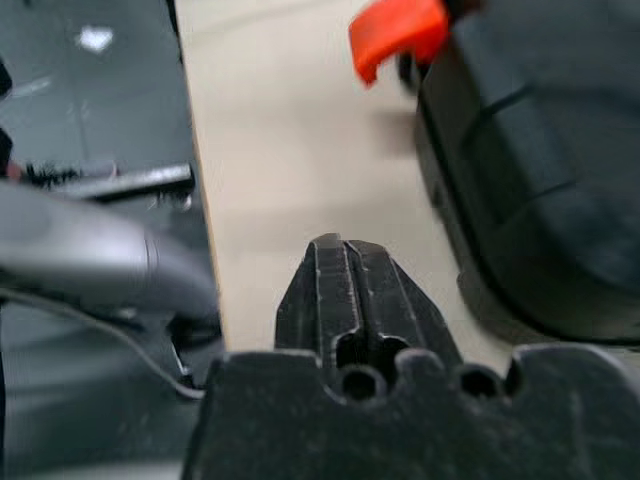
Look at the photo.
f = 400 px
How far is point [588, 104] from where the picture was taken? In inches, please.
4.6in

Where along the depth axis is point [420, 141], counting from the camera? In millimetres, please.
171mm

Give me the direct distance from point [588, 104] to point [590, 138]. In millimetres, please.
13mm

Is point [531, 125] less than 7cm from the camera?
no

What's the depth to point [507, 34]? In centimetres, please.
12.9cm

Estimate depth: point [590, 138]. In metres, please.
0.112m

